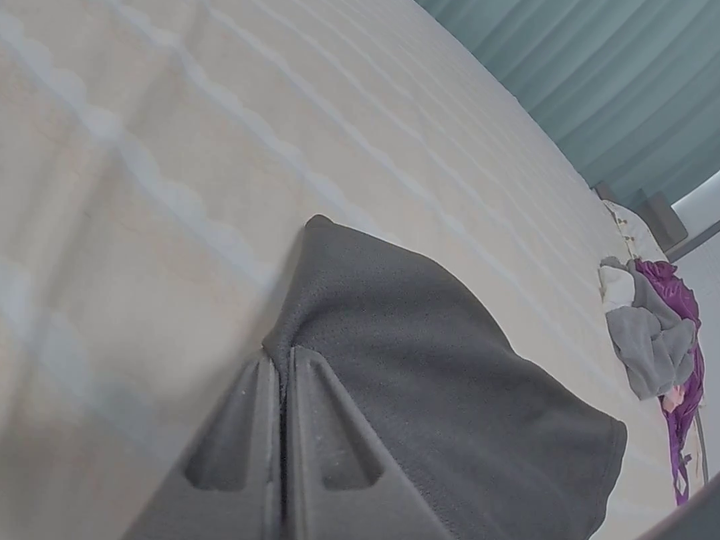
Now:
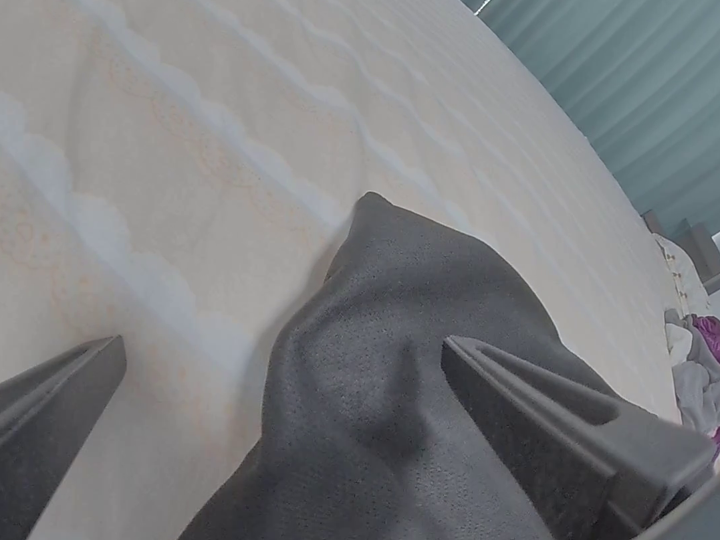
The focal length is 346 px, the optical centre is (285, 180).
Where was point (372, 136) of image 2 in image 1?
out of view
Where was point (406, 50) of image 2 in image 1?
out of view
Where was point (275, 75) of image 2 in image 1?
out of view
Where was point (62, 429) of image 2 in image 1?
on the gripper
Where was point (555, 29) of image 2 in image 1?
out of view
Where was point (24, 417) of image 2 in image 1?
on the gripper
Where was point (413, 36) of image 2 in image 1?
out of view
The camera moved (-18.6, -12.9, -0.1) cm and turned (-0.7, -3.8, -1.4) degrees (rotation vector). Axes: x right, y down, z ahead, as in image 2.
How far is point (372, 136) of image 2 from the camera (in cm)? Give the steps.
Same point in image 1: out of view, so can't triangulate
Depth ≈ 20.9 cm
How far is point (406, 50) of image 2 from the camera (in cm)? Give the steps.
Same point in image 1: out of view, so can't triangulate
Depth ≈ 34.6 cm
